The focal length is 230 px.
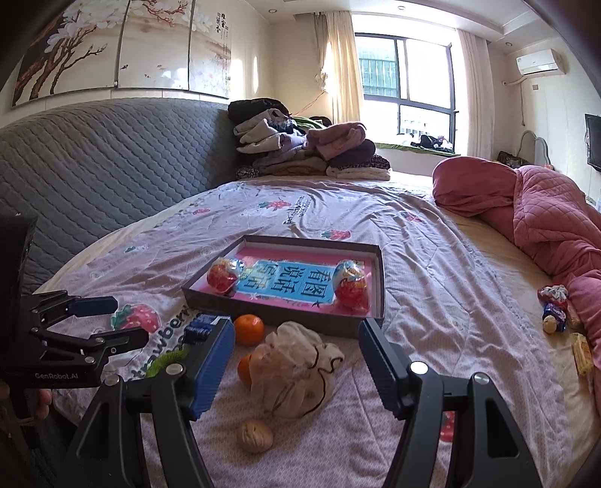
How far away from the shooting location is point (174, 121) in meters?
0.893

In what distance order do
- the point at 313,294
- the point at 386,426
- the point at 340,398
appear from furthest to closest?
the point at 313,294 → the point at 340,398 → the point at 386,426

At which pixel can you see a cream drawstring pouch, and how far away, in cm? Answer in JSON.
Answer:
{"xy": [297, 371], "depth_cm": 19.3}

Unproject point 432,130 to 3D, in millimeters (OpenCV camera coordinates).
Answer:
(2052, -2021, 2649)

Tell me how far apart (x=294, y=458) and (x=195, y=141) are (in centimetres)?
137.6

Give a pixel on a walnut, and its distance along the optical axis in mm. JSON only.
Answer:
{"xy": [254, 435], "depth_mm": 153}

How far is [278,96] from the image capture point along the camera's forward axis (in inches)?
93.96

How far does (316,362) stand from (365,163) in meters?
1.307

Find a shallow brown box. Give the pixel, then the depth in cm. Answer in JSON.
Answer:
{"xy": [286, 310], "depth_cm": 28.7}

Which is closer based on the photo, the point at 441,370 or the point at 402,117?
the point at 441,370

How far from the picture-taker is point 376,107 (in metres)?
2.735

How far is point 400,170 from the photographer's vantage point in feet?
8.417

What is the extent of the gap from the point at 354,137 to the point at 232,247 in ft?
3.537

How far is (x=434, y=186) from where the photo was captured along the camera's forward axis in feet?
2.737

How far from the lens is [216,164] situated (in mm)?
1254

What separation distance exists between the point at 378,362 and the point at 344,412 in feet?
0.494

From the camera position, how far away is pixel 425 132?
270.2cm

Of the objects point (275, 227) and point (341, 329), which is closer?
point (341, 329)

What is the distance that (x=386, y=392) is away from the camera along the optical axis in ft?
0.232

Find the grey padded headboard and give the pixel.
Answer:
[93, 164]

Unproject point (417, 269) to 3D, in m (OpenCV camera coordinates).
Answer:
(0.230, 0.013, 0.405)
